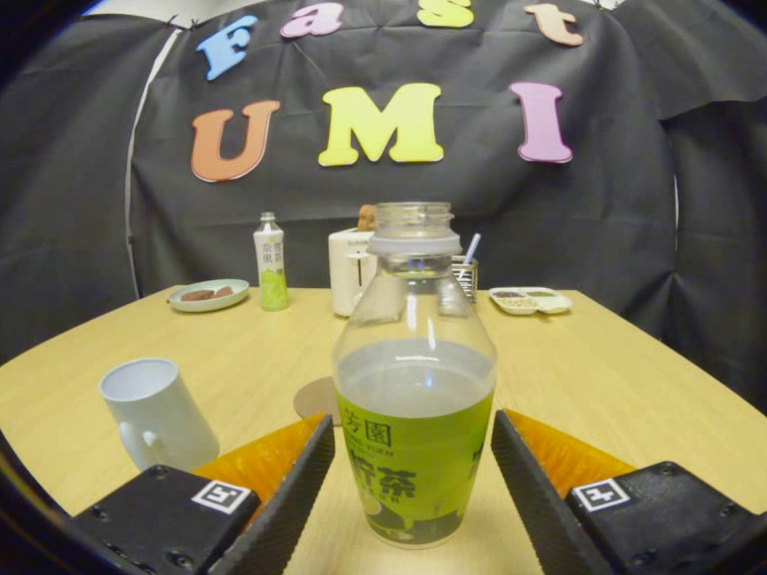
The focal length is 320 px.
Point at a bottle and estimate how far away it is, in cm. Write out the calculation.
Pixel: (413, 354)
Opposite edges: (334, 375), (495, 375)
Span in pixels = 495 − 334 = 161 px
True span ≈ 5.5 cm
Depth = focal length × true span ÷ span in pixels = 320 × 5.5 ÷ 161 = 10.9 cm
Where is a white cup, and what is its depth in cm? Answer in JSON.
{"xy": [157, 400], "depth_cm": 13.8}
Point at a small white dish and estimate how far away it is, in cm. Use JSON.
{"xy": [193, 306], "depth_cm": 54.0}
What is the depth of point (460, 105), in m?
0.683
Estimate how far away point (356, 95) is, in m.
0.688
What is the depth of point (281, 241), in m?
0.569
